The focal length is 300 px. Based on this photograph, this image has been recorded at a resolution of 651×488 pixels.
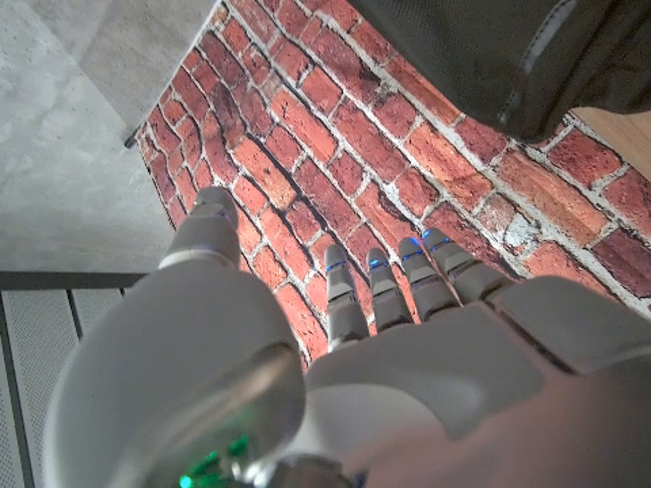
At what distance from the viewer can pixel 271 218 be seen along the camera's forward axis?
70.9 cm

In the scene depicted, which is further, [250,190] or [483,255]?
[250,190]

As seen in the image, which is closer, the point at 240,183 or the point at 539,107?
the point at 539,107

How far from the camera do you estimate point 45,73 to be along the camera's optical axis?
2.762 ft

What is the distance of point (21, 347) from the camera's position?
1.114 m

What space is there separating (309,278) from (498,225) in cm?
37.5

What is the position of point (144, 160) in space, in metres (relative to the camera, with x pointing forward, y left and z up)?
(0.997, 0.557, 0.237)

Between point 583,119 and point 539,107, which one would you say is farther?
point 583,119

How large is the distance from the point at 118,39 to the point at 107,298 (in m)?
1.019

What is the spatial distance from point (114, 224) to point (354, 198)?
1.149m

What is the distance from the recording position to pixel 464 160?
1.692 feet

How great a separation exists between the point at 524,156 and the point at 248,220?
58.1 centimetres

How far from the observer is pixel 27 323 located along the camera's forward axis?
117.8cm

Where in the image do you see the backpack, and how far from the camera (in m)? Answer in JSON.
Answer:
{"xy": [575, 54], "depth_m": 0.141}

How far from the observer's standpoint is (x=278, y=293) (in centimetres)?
68.7

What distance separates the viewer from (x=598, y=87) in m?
0.167

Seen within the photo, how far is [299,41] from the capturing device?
27.88 inches

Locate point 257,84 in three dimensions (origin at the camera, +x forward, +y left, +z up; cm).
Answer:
(78.5, 16.8, 36.8)
